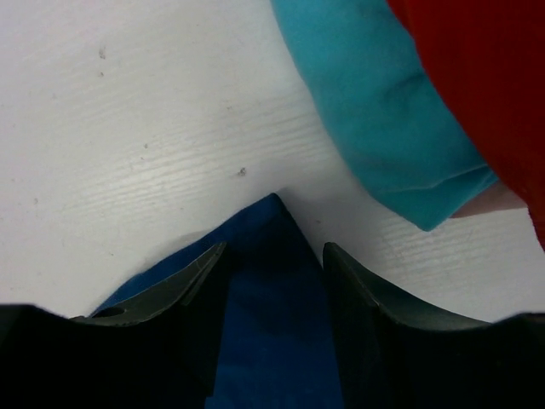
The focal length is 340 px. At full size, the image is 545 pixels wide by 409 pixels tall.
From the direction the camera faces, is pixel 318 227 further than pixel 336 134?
Yes

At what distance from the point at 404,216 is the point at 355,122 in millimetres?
44

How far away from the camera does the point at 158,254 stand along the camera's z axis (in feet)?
0.55

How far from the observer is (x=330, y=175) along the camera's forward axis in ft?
0.47

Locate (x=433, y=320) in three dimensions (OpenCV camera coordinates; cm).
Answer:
(3.0, 2.1, 6.4)

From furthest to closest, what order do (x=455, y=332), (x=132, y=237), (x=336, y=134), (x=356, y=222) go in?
(x=132, y=237), (x=356, y=222), (x=336, y=134), (x=455, y=332)

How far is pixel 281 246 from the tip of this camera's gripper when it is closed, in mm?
3

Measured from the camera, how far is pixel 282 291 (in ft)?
0.52

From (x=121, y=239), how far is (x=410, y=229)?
0.14 metres

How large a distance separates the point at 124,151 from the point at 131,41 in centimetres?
4.8

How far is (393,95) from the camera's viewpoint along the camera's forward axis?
9.8 centimetres

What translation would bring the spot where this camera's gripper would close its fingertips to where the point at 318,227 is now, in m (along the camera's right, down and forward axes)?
(0.019, -0.010, 0.001)

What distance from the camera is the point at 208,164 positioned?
152 mm

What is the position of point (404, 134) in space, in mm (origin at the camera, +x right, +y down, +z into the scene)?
(38, -23, 102)

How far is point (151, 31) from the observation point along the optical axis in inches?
5.59

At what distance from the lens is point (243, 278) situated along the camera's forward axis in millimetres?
160

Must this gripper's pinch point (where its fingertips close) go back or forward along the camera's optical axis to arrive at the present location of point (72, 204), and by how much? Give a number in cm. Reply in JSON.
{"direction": "forward", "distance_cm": 2.1}

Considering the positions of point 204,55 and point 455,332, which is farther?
point 204,55

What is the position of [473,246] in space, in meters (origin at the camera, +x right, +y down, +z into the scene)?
(0.083, 0.016, 0.141)

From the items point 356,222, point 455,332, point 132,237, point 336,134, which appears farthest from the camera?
point 132,237

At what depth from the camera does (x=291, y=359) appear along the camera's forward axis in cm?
16.6

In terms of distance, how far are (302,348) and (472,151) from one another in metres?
0.12

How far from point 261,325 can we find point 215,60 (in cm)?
12.3

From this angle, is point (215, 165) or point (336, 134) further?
point (215, 165)

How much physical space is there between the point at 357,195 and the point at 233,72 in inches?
2.91

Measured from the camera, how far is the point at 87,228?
0.17 metres

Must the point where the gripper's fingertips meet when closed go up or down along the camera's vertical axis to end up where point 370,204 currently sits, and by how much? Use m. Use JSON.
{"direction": "up", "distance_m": 0.020}
